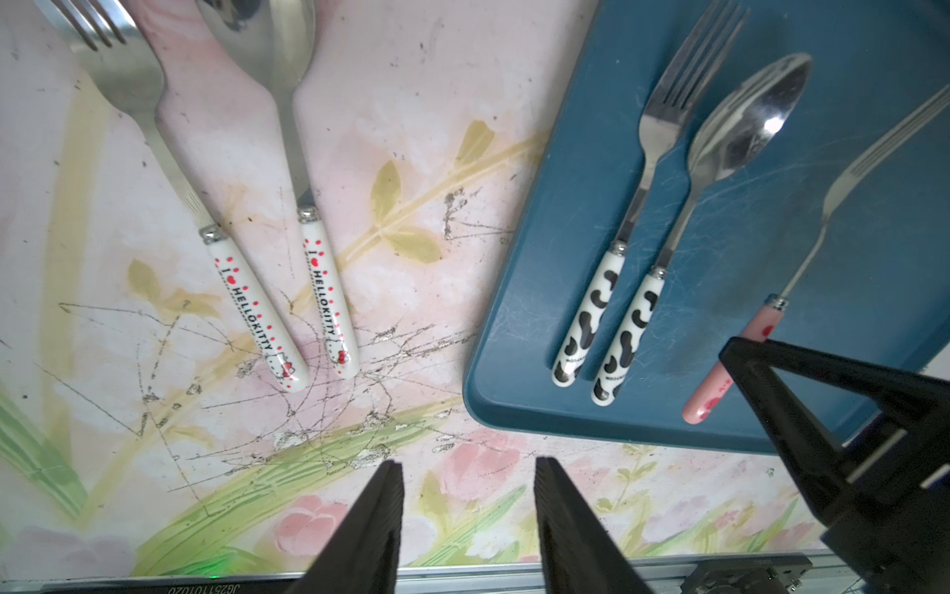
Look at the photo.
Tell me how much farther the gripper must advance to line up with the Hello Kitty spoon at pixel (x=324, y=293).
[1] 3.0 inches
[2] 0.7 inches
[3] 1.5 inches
[1] 3.0 inches

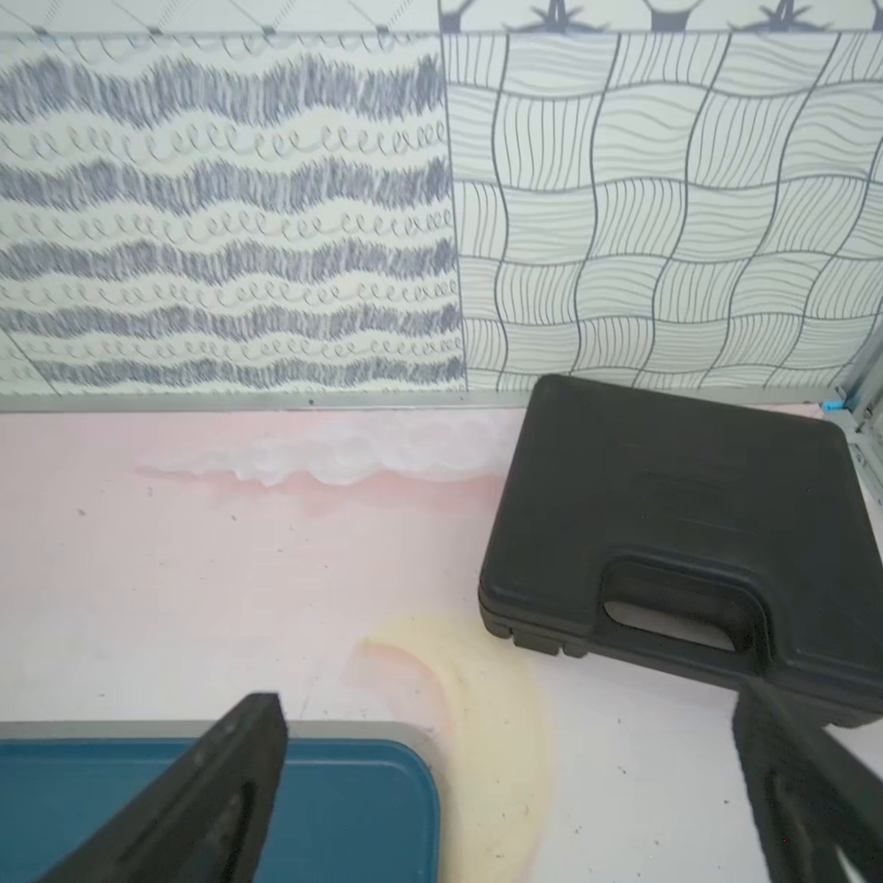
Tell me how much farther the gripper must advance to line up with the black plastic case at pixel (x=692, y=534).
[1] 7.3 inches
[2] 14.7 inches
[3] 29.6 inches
[1] 7.3 inches

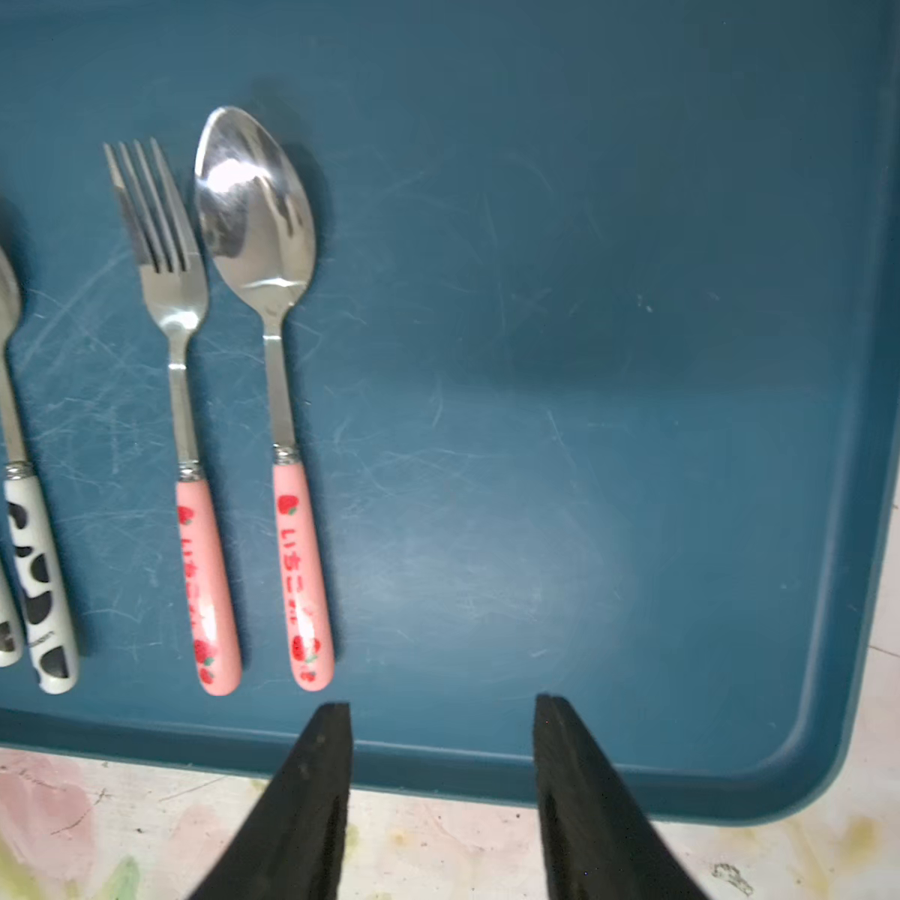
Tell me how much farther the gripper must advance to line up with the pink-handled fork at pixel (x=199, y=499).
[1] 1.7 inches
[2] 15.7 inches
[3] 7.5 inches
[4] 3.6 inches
[4] 3.6 inches

